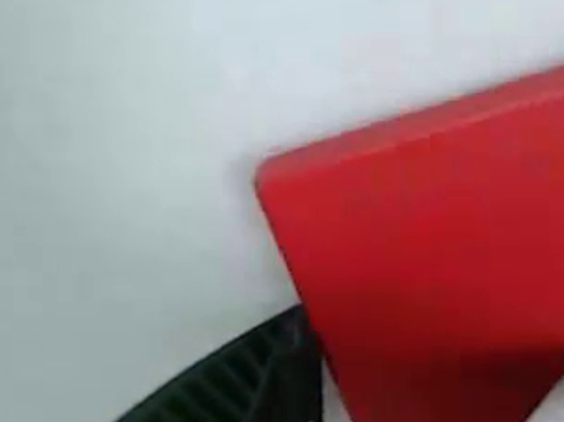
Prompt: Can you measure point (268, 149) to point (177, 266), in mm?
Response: 24 mm

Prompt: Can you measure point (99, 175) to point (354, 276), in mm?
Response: 40 mm

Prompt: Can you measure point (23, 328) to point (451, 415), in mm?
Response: 70 mm

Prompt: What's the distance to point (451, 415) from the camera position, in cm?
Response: 13.6 cm

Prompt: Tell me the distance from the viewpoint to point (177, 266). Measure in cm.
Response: 13.0 cm

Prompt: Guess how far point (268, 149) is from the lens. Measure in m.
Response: 0.120 m

